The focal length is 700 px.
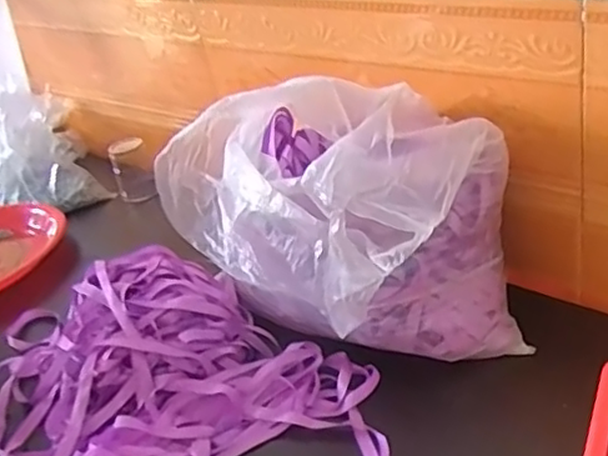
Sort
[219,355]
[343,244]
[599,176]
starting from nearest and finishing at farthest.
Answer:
[343,244], [599,176], [219,355]

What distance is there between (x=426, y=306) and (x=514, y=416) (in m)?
0.111

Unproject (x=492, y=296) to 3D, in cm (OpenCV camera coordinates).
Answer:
(15.8, 5.7, 56.9)

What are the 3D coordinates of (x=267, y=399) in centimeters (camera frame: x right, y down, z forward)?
(-2.9, 14.1, 57.8)

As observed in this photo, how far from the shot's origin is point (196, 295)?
0.626 meters

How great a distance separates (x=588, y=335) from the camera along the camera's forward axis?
532mm

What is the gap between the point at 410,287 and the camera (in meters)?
0.540

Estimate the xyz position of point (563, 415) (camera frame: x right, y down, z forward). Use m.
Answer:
(0.196, 0.141, 0.499)

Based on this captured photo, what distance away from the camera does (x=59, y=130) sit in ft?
3.741

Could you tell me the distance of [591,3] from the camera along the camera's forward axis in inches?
19.25

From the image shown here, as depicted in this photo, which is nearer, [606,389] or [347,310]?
[606,389]

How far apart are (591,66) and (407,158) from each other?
0.508ft

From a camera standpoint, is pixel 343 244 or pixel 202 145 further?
pixel 202 145

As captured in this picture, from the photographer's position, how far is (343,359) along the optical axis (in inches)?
22.98

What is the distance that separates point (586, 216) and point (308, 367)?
26.8 centimetres

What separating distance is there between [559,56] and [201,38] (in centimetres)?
45.6

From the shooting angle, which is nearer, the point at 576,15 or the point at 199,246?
the point at 576,15

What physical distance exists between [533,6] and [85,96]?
82.7cm

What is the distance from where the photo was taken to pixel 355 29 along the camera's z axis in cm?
66.4

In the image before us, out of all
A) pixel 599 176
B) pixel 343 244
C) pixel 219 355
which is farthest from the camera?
pixel 219 355

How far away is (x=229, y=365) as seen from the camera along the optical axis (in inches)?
23.80

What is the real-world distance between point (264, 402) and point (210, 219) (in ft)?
0.519

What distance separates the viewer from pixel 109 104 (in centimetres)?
116.2
